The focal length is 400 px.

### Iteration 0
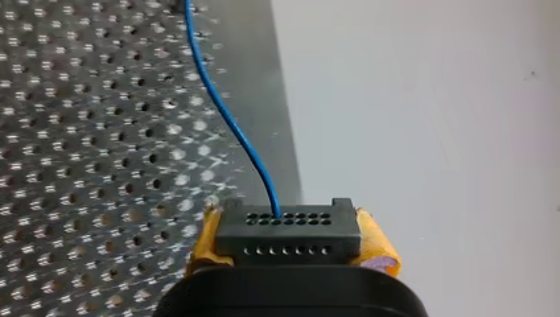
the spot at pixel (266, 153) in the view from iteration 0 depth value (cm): 31.9

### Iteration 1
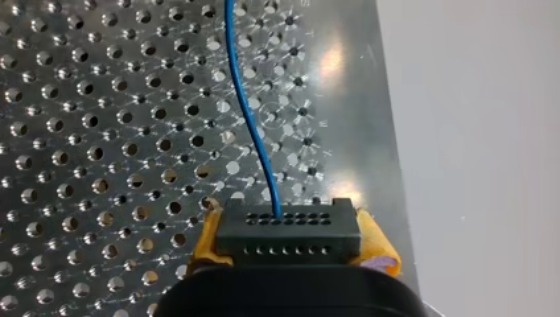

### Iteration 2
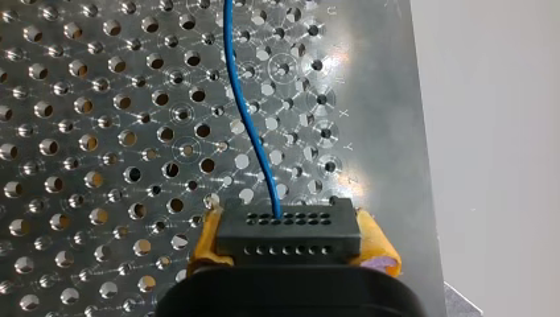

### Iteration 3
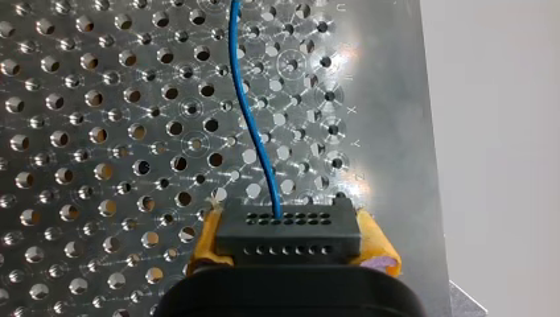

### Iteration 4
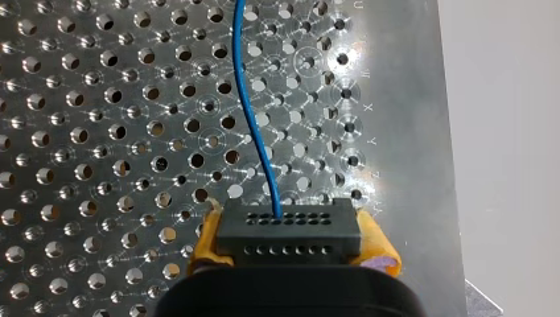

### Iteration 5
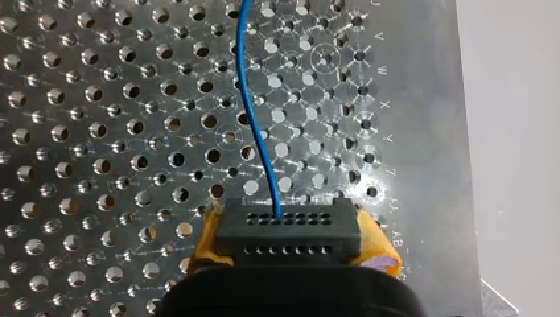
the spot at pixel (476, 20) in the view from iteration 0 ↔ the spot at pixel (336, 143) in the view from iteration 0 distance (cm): 17.6
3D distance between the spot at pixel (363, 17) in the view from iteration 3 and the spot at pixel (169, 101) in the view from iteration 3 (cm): 12.3
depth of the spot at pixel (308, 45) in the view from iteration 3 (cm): 23.2
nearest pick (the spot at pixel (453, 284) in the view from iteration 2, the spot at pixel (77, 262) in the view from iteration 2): spot at pixel (77, 262) in the view from iteration 2
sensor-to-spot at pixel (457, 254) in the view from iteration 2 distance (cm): 25.3
